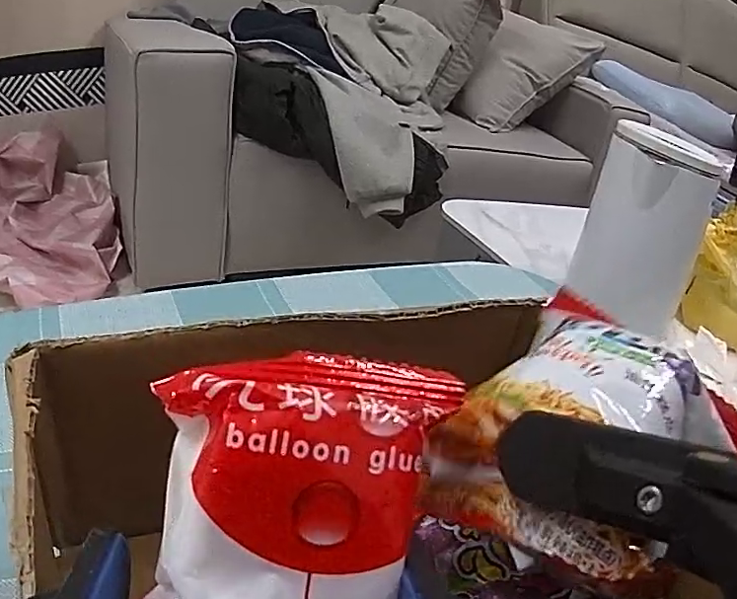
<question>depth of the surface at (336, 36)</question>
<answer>approximately 178.0cm</answer>
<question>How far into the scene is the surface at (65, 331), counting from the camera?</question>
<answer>approximately 44.3cm</answer>
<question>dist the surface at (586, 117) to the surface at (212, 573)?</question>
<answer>approximately 230.8cm</answer>
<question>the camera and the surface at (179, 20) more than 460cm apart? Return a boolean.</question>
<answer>false</answer>
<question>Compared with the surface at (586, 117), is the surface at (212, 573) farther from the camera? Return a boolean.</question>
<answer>false</answer>
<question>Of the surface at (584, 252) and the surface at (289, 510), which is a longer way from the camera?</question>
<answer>the surface at (584, 252)</answer>
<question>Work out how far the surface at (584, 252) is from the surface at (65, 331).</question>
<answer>approximately 75.7cm</answer>
